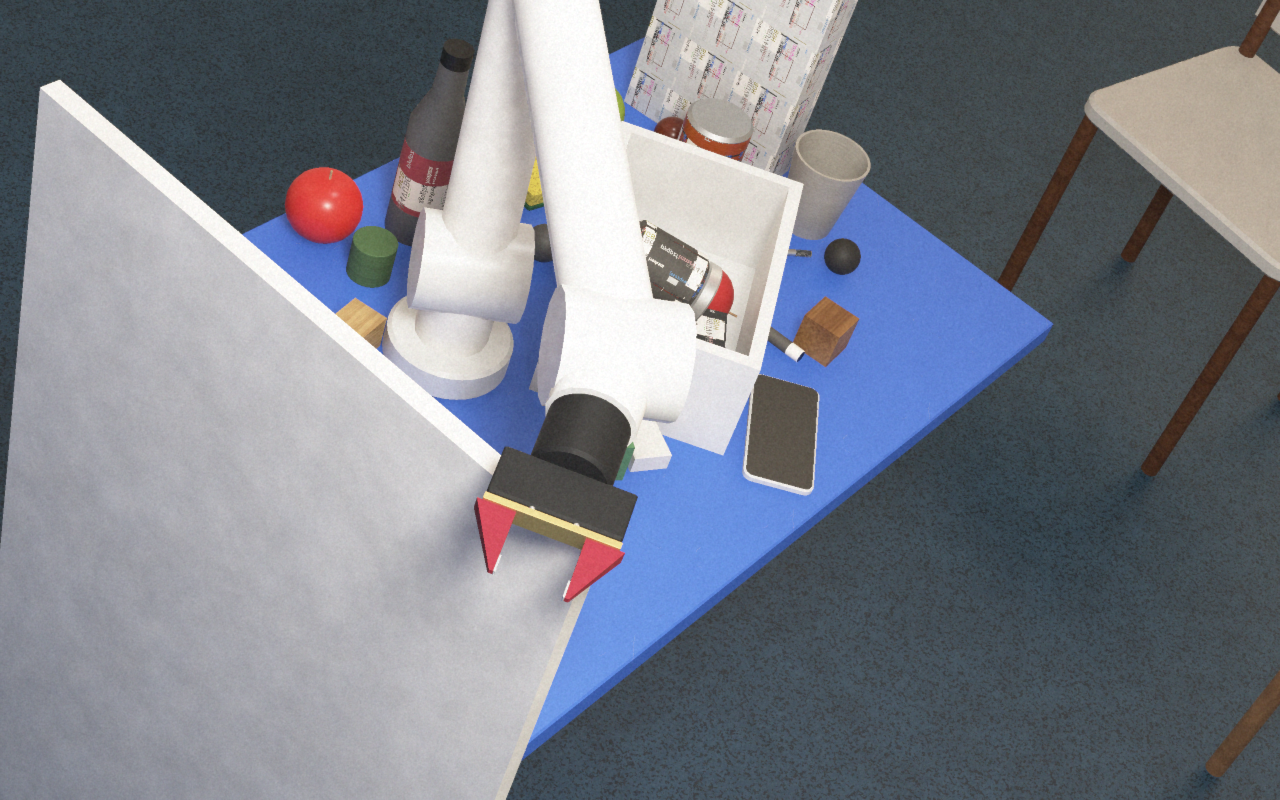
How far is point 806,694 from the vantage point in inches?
112.30

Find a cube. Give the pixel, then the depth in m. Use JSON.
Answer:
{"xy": [825, 331], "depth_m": 2.155}

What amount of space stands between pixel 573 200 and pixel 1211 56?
204.9 centimetres

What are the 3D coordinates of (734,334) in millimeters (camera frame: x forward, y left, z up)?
(2171, -98, 68)

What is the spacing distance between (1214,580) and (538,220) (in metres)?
1.488

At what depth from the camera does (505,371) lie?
2.028 meters

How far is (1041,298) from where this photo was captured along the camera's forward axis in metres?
3.603

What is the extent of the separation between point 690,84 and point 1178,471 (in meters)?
1.404

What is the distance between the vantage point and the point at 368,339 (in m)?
1.988

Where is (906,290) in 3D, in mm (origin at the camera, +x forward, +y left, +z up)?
(2303, -292, 120)

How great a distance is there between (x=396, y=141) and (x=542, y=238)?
134.7 cm

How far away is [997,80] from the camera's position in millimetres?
4043

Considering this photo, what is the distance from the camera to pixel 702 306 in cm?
202.1

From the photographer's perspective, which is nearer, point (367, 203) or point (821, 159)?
point (367, 203)

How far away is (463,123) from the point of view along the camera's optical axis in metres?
1.875

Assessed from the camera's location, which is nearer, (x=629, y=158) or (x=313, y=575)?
(x=313, y=575)

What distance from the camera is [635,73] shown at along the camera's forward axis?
7.789 ft

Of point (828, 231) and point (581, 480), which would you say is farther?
point (828, 231)

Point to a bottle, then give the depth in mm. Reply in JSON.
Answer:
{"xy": [430, 144], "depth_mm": 2045}
